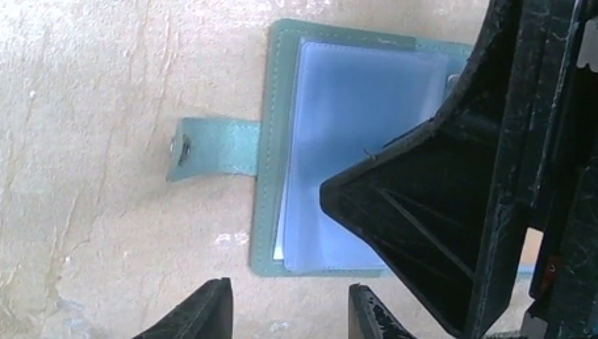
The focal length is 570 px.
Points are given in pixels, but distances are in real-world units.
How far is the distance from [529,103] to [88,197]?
16.7 cm

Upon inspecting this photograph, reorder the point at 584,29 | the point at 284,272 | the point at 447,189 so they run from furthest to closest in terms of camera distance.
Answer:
the point at 284,272, the point at 447,189, the point at 584,29

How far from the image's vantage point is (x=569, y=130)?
120 millimetres

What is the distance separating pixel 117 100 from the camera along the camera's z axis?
0.216 m

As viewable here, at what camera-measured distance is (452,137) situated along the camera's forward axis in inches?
5.86

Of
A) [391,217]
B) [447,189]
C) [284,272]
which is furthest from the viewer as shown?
[284,272]

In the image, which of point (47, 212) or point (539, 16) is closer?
point (539, 16)

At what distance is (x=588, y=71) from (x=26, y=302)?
0.212 metres

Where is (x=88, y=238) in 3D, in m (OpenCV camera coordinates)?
(-0.082, 0.027, 0.223)

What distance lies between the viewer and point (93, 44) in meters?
0.211

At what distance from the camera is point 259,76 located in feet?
0.741

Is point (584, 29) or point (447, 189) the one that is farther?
point (447, 189)

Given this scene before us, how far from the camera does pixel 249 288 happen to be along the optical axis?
0.792ft

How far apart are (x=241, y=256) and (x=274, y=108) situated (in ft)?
0.210

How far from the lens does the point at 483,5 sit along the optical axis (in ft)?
0.782

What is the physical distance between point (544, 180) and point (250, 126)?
0.422 ft

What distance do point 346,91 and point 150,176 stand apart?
0.085 meters

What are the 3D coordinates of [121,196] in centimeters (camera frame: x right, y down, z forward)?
(-6.9, 1.1, 22.3)

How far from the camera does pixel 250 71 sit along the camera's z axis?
0.736ft

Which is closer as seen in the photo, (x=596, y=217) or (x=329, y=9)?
(x=596, y=217)

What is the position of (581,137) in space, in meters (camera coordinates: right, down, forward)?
(0.064, -0.007, 0.127)

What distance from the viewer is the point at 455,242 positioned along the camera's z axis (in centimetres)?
16.3

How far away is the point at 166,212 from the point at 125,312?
1.80 inches
